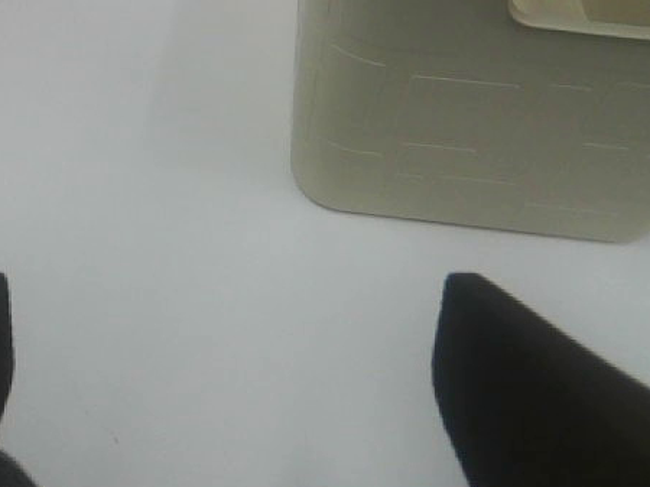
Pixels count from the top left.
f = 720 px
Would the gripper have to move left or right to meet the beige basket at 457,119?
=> right
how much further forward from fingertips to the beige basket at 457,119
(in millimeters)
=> 218 mm
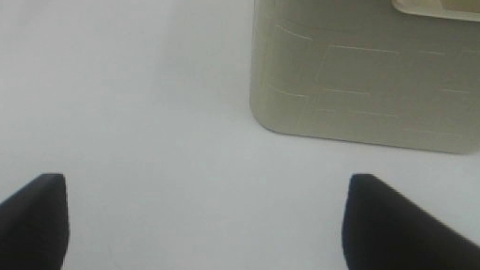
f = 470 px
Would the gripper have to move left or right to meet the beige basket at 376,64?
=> right
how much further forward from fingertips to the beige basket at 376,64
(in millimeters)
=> 209 mm
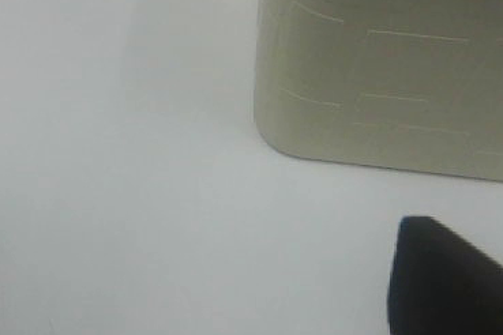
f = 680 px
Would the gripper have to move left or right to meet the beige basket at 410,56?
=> right
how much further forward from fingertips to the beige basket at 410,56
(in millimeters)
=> 211 mm
